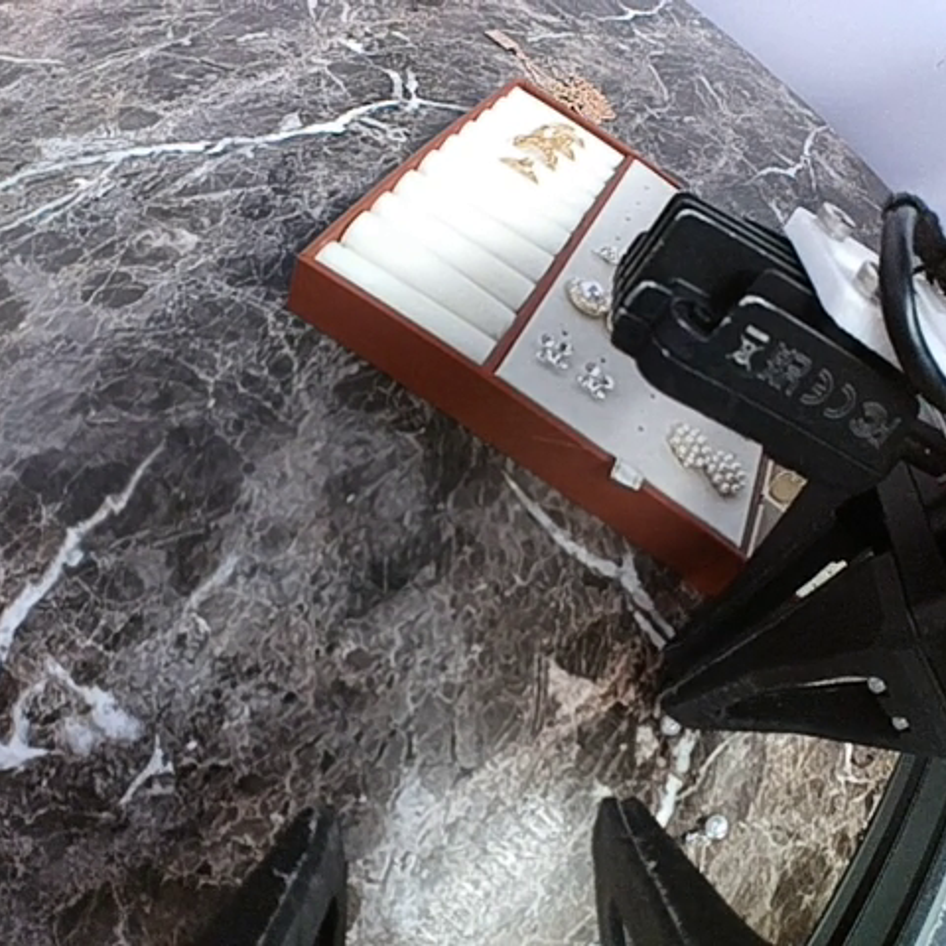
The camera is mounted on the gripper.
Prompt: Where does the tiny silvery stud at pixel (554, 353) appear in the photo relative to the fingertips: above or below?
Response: Above.

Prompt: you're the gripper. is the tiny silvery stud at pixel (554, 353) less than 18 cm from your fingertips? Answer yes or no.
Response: Yes.

